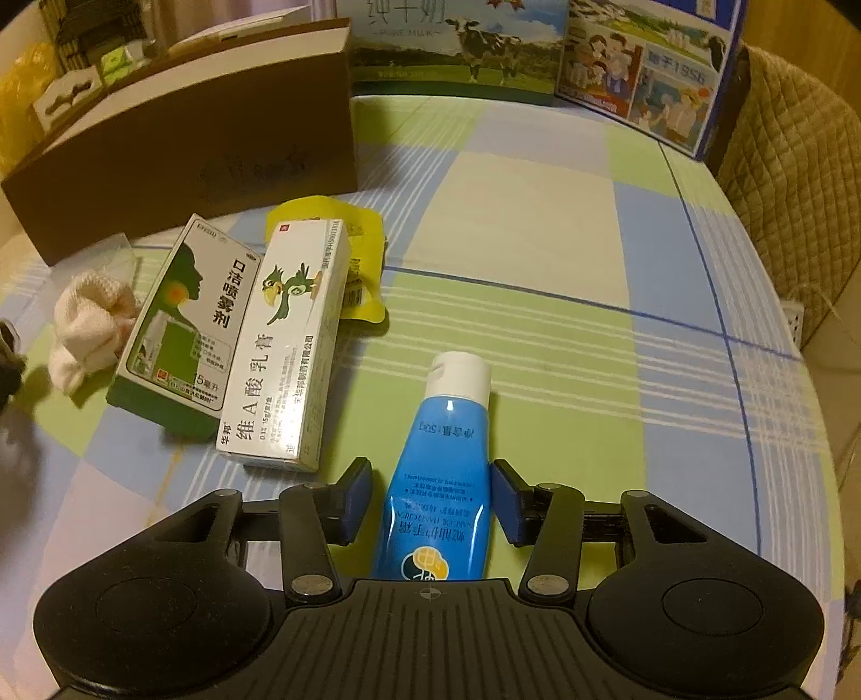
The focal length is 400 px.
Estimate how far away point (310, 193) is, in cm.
28.4
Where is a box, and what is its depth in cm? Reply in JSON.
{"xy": [273, 412], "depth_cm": 15.3}
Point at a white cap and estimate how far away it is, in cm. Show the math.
Pixel: (461, 375)
Edge pixels: (429, 372), (489, 383)
Apparent size = √((489 − 429)² + (383 − 372)²) = 61 px
Real size ≈ 2.4 cm
Depth = focal length × real size ÷ apparent size = 400 × 2.4 ÷ 61 = 15.7 cm
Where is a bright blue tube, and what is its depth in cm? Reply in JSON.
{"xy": [435, 528], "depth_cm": 12.2}
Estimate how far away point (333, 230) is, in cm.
19.3
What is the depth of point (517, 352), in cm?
20.8
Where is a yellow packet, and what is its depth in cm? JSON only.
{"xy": [363, 302], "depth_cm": 21.3}
